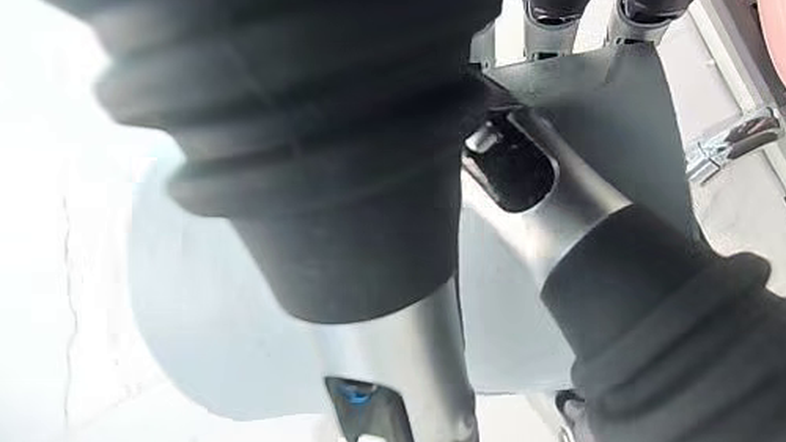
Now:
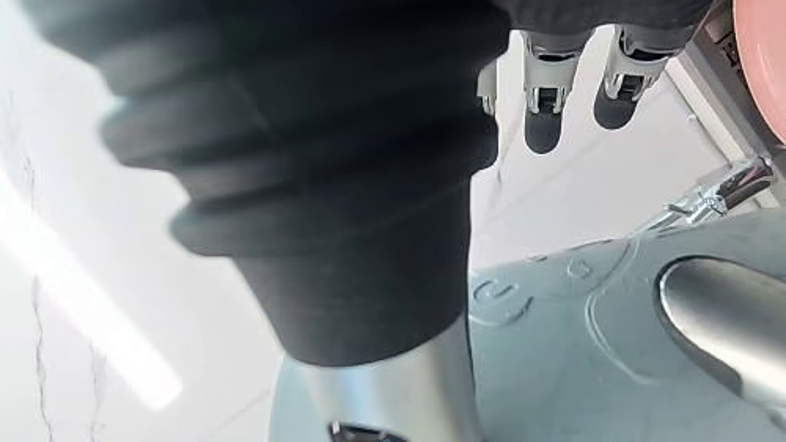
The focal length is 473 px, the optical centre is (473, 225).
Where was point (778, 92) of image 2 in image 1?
out of view
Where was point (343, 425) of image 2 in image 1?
on the gripper
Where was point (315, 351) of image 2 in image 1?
on the gripper
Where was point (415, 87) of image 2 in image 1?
on the gripper
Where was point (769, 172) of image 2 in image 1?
[776, 124]
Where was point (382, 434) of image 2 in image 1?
moved
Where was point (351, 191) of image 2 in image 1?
on the gripper
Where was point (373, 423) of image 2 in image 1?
moved
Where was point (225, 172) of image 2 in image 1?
on the gripper
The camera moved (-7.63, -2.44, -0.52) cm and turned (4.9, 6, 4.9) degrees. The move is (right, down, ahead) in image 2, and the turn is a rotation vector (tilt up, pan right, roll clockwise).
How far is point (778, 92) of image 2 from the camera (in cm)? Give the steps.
In image 1: out of view, so can't triangulate
Depth ~ 45.8 cm
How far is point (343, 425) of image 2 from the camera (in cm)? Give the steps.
In image 1: it moves with the camera, so can't triangulate
Depth ~ 6.6 cm
